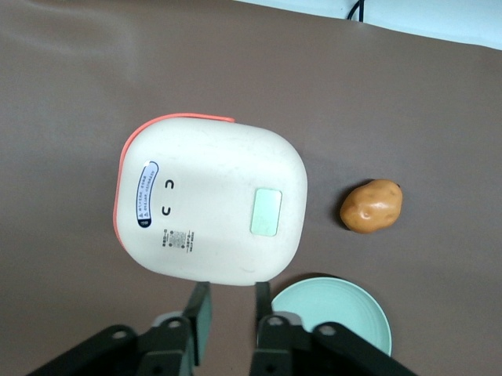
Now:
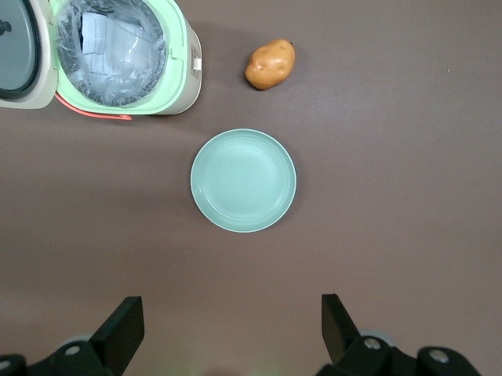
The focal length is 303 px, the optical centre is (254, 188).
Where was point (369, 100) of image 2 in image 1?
[480, 253]
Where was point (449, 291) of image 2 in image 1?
out of view
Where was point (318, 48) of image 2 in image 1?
[423, 189]
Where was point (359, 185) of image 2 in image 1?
[465, 354]
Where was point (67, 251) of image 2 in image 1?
out of view
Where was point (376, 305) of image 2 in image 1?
out of view
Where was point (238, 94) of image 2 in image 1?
[326, 231]
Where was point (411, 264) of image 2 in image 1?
out of view
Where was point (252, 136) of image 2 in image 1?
[339, 285]
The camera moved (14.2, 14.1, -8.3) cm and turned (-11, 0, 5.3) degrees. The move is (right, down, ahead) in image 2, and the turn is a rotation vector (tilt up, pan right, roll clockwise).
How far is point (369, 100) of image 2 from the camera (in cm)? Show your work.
Same point in image 1: (480, 253)
Lens distortion: small
With the camera's turn undone = (480, 253) rotated by (11, 0, -5.3) degrees = (479, 173)
Disparity in x = 479 − 369 = 110 px
Pixels from centre = 479 − 254 = 225 px
Depth = (focal length × move right − pixels from centre × move ahead) / disparity = (303 × 14.2 − 225 × (-8.3)) / 110 = (4302.6 − (-1867.5)) / 110 = 6170.1 / 110 = 56.1 cm
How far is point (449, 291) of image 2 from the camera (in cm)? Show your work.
Same point in image 1: out of view, so can't triangulate
Depth ≈ 63.0 cm
